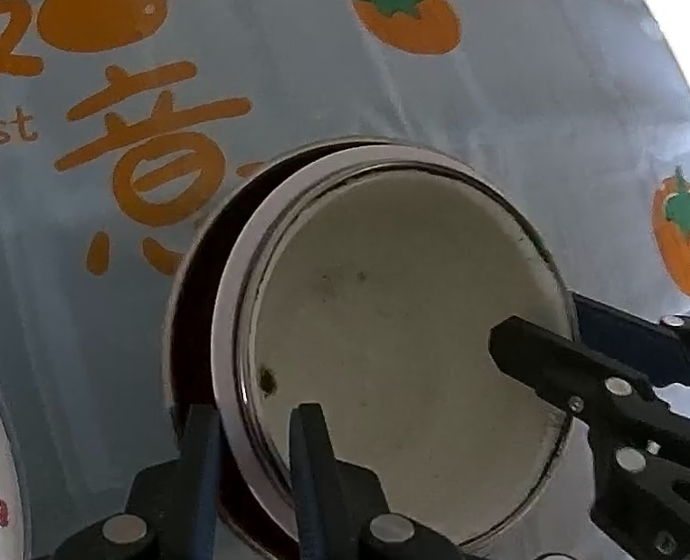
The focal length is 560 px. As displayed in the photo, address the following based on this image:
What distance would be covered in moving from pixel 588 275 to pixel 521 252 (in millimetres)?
126

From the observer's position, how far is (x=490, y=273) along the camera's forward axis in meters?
0.171

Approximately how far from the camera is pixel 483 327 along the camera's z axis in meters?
0.174

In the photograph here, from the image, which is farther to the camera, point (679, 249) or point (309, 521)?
point (679, 249)

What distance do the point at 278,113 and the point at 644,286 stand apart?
0.224 meters

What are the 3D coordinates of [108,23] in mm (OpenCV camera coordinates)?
(-96, -110, 201)

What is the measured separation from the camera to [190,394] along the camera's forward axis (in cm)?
12.3

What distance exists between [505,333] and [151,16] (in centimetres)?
18.9

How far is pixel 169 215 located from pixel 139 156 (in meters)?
0.026

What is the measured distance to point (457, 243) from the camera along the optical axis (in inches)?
6.68

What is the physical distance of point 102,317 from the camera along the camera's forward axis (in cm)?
17.9

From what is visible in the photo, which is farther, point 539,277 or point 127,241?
point 127,241

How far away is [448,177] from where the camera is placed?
0.156m

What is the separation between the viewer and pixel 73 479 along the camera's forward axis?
16.4 cm

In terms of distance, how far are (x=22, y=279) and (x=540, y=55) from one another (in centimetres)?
29.3

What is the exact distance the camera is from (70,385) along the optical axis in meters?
0.171

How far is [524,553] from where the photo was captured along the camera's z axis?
8.91 inches

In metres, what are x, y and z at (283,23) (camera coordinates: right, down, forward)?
(-0.025, -0.116, 0.232)

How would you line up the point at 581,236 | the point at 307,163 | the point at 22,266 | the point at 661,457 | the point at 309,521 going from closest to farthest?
the point at 309,521 → the point at 661,457 → the point at 307,163 → the point at 22,266 → the point at 581,236

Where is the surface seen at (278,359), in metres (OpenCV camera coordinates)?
(-0.020, 0.024, 0.166)

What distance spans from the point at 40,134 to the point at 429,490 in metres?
0.187

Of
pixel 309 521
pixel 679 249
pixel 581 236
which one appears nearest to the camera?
pixel 309 521

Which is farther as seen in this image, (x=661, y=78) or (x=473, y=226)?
(x=661, y=78)
